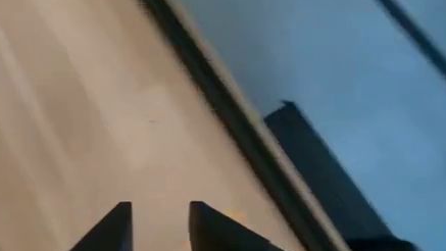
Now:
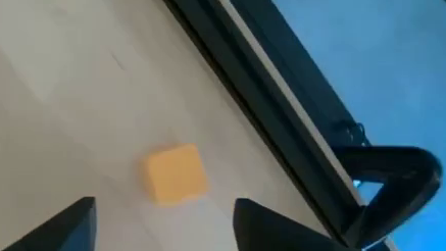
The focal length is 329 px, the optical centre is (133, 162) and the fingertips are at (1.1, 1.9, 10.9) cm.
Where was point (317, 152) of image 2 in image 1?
[324, 237]
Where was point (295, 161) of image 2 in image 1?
[311, 245]
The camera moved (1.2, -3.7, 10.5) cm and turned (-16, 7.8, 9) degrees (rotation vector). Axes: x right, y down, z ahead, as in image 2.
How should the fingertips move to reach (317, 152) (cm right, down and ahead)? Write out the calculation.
In image 1: (324, 237)
Lens distortion: small
Without the rotation = (324, 237) rotated by (16, -7.8, -9) degrees = (268, 117)
Disparity in x = 268 − 317 = -49 px
Pixels from centre = 268 − 133 = 135 px
Depth = (focal length × move right − pixels from centre × move ahead) ÷ disparity = (329 × 1.2 − 135 × 10.5) ÷ (-49) = (394.8 − 1417.5) ÷ (-49) = -1022.7 ÷ (-49) = 20.9 cm
Right of the camera ≈ 11.9 cm
Down from the camera ≈ -0.6 cm
From the fingertips = (right, down, depth) − fingertips = (11.9, -0.6, 20.9) − (1.1, 1.9, 10.9) = (10.8, -2.5, 10.0) cm
Between the fingers? no
